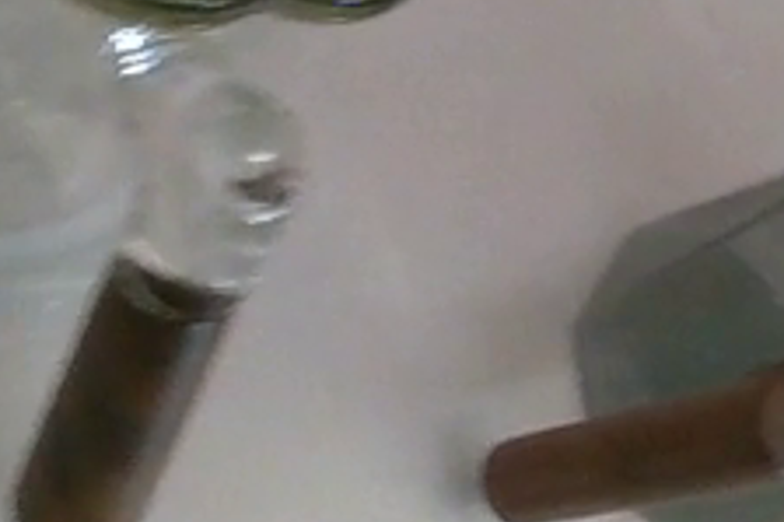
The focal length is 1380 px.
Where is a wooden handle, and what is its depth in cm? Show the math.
Position in the image: (666, 446)
Opposite edges: (651, 405), (678, 499)
Apparent span = sqrt((678 - 651)^2 + (499 - 405)^2) = 98 px
Real span: about 1.8 cm
Depth = focal length * real span / apparent span = 1380 * 1.8 / 98 = 25.3 cm
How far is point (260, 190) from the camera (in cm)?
19.3
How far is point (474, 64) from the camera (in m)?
0.357
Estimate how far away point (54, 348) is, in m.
0.274
